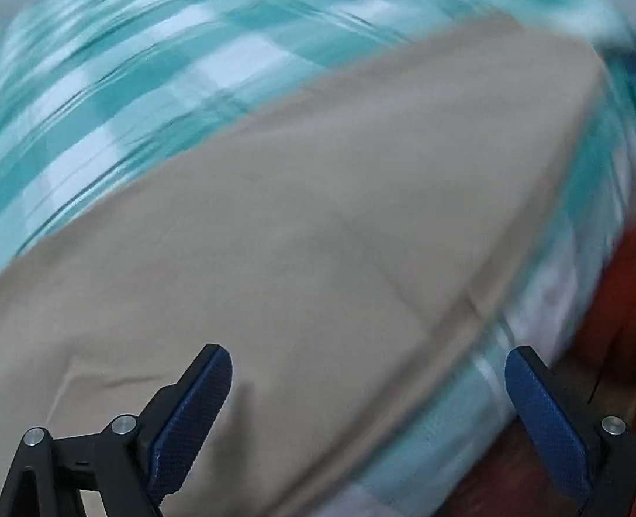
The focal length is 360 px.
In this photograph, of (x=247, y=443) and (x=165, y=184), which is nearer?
(x=247, y=443)

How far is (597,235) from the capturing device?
20.8cm

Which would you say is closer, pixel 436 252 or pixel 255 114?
pixel 436 252

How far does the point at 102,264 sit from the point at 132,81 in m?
0.24

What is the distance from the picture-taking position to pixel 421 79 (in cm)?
25.9

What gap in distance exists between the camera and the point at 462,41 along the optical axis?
283 millimetres

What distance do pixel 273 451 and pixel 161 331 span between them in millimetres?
86

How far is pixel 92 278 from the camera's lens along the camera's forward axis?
206 millimetres

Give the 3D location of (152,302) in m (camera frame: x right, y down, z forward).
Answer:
(-0.092, 0.024, 0.184)

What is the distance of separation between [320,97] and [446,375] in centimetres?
20.1

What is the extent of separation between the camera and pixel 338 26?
32.9 cm

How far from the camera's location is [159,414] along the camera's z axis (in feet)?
0.25

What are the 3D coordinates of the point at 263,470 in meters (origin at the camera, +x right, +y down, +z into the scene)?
(-0.024, 0.083, 0.124)

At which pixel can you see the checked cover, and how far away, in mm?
(108, 55), 369 mm

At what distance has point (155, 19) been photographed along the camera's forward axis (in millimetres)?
402

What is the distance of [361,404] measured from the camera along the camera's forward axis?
13.2 cm

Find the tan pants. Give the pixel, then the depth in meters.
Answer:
[283,237], 0.176 meters

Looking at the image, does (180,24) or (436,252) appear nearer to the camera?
(436,252)

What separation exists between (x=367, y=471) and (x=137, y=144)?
0.29m
